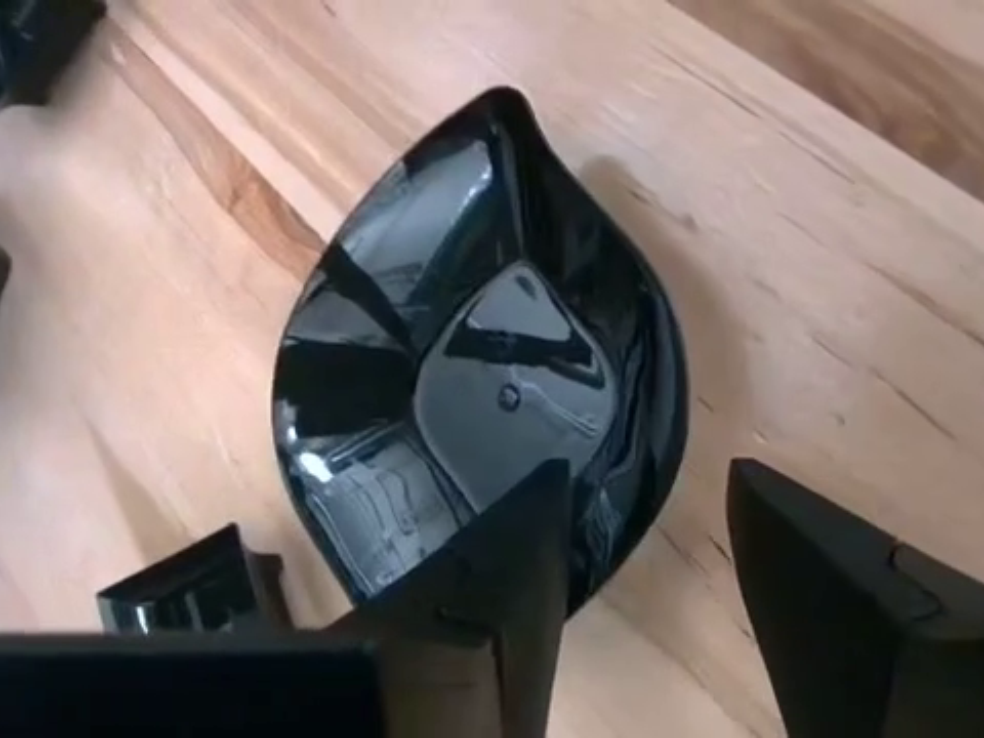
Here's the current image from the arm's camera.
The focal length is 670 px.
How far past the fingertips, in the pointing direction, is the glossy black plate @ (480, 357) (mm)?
17 mm.
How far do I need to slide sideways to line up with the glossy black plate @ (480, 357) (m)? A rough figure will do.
Left: 0.03 m.
